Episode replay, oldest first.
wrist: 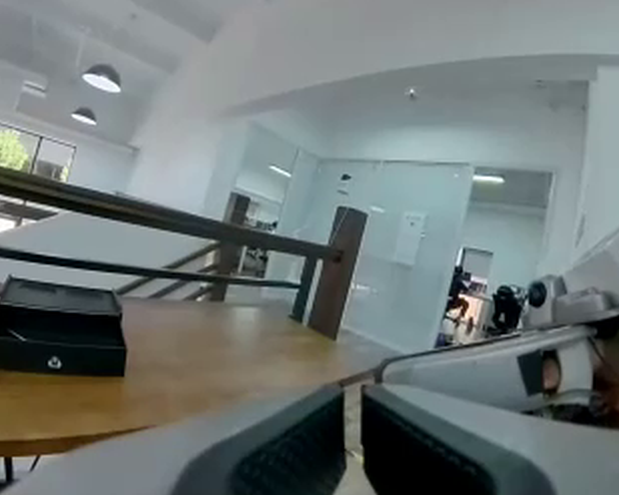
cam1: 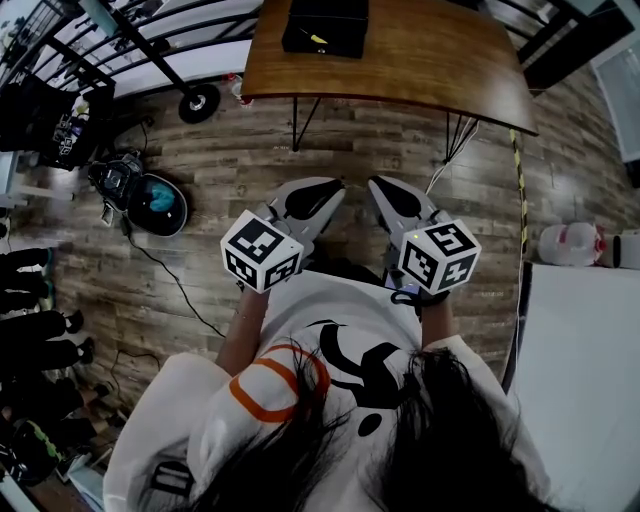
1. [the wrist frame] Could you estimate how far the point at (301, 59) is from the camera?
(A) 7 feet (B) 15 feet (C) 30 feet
(A) 7 feet
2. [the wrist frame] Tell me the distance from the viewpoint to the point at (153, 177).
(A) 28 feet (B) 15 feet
(B) 15 feet
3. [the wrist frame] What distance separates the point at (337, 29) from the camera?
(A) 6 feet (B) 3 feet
(A) 6 feet
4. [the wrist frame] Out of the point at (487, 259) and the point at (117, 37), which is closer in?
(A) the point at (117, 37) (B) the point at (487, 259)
(A) the point at (117, 37)
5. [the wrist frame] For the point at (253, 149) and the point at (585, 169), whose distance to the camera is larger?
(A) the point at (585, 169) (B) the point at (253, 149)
(B) the point at (253, 149)
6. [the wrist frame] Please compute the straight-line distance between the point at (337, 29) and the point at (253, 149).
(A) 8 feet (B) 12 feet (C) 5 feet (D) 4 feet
(A) 8 feet
